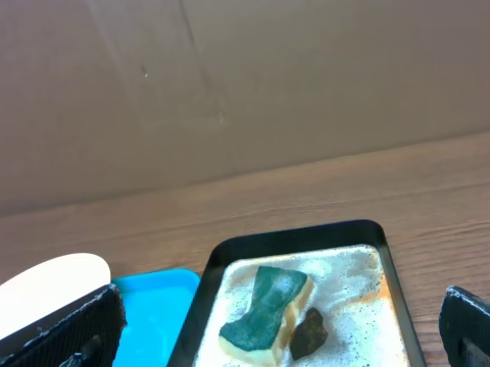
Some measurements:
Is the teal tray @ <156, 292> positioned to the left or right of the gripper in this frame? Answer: left
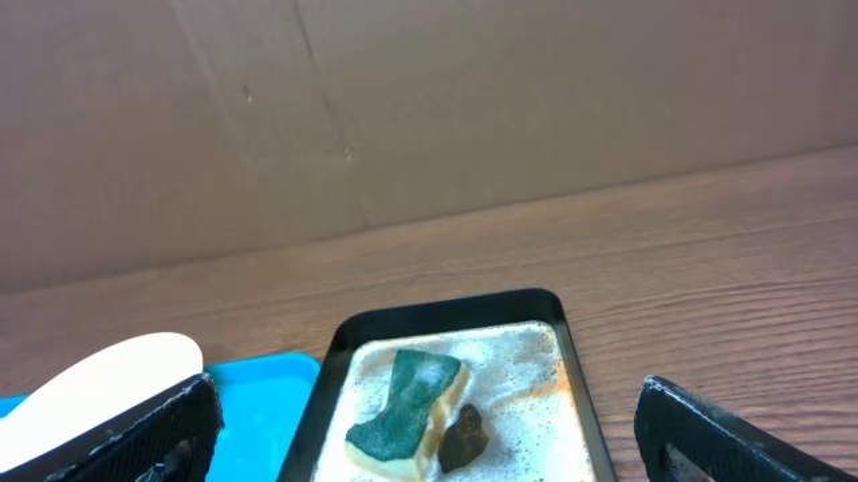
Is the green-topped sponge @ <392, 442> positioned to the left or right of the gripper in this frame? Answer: left
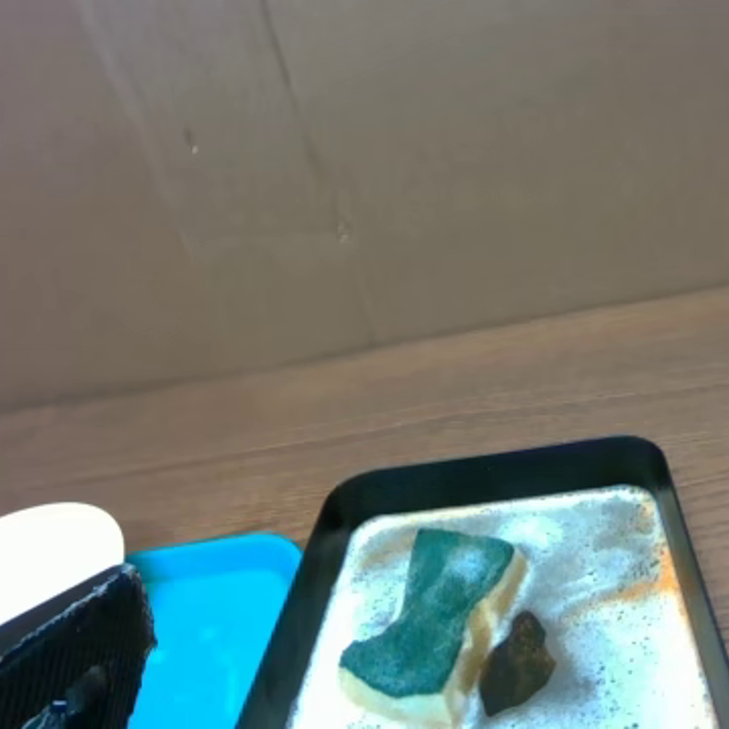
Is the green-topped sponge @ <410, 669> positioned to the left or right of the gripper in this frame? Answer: left
